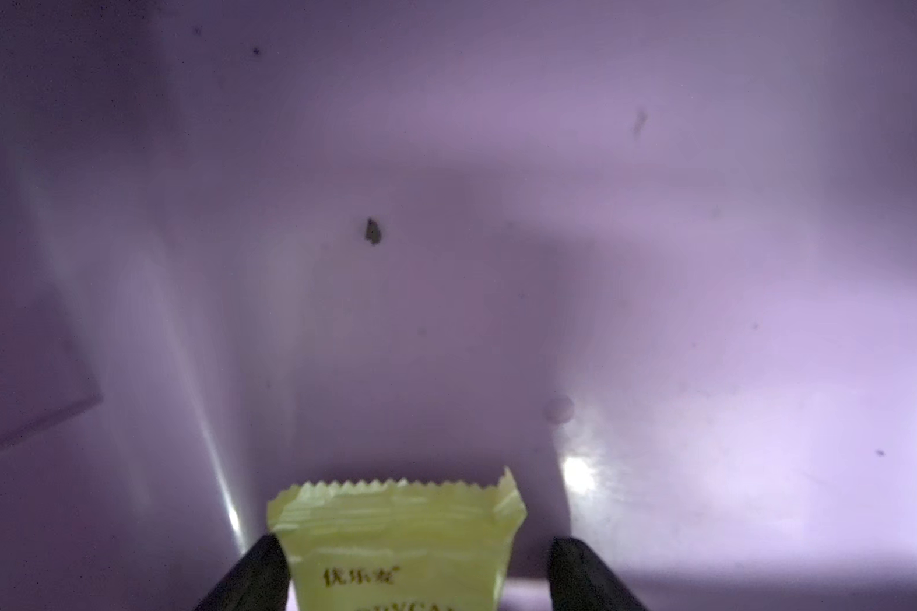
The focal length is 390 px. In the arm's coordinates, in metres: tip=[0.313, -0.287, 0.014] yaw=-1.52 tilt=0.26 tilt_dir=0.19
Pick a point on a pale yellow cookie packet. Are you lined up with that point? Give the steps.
Pale yellow cookie packet: at (400, 582)
Where the gripper would land: (421, 564)
Error right in the picture ≈ -0.004 m
Error up in the picture ≈ 0.005 m (measured in the arm's xy plane; from this camera angle, the point appears below the landing spot)
Picture right, in the arm's axes = (cos(yaw), sin(yaw)) = (cos(-1.52), sin(-1.52)) = (0.051, -0.999)
Picture up, in the arm's axes = (-sin(yaw), cos(yaw)) = (0.999, 0.051)
Move = error right · picture right + error up · picture up = -0.004 · (0.051, -0.999) + 0.005 · (0.999, 0.051) = (0.005, 0.004) m
Goal = tip + move = (0.313, -0.287) + (0.005, 0.004) = (0.318, -0.283) m
Length of the move = √(0.005² + 0.004²) = 0.006 m
Lined up (within 0.02 m)? 0.006 < 0.02, so yes
